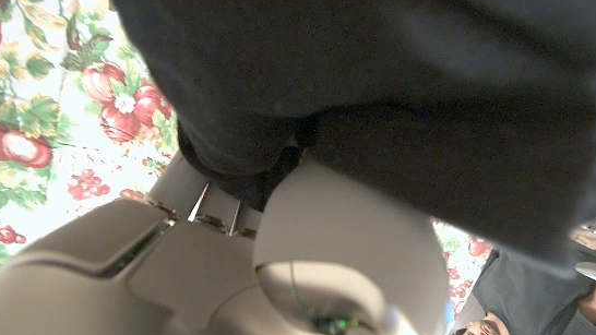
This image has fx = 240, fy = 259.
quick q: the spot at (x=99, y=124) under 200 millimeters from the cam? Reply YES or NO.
NO.
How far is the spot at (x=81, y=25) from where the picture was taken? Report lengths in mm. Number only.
368
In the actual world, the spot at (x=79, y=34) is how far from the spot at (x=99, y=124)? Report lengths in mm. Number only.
131
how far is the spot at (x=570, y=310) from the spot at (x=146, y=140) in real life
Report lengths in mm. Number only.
1890
